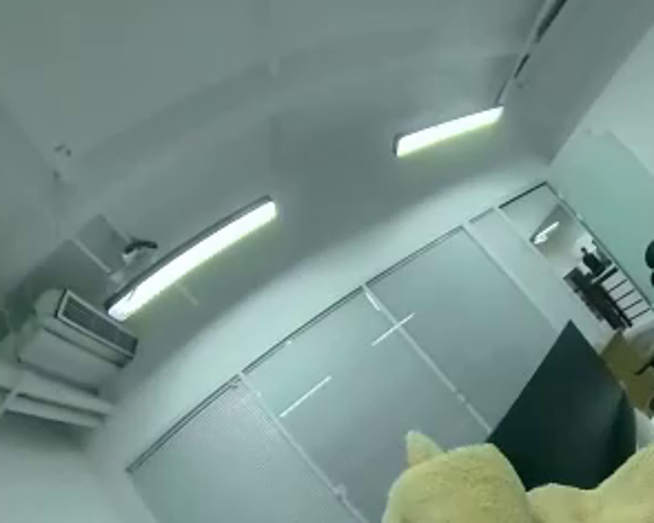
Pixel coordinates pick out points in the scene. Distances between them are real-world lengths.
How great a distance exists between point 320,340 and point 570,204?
3.209m

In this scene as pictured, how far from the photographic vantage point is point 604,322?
8.206ft

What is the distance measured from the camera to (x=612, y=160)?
107.27 inches

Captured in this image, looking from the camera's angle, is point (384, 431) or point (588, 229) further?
point (588, 229)

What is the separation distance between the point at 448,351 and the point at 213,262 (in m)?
2.106

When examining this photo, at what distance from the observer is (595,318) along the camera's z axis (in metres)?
2.532

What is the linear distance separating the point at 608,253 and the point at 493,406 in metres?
2.443

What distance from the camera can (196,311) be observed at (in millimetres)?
2867

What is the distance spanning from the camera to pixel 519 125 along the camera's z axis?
382.3 cm

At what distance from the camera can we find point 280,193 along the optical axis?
3.383 meters

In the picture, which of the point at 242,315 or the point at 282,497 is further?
the point at 242,315

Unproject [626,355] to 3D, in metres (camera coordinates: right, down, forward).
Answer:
(2.400, 0.638, 1.917)

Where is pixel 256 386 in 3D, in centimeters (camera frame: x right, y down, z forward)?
(-56.6, 88.6, 250.5)

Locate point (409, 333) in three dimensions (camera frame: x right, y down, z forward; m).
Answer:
(0.630, 0.559, 2.605)

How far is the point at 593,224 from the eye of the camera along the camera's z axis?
10.135 ft

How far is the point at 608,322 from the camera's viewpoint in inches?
98.06

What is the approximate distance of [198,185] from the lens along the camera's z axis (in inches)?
113.49

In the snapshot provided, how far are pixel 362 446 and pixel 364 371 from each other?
572mm

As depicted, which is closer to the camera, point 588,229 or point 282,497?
point 282,497

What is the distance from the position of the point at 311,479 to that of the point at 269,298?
1.439m

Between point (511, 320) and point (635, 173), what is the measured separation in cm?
209.5
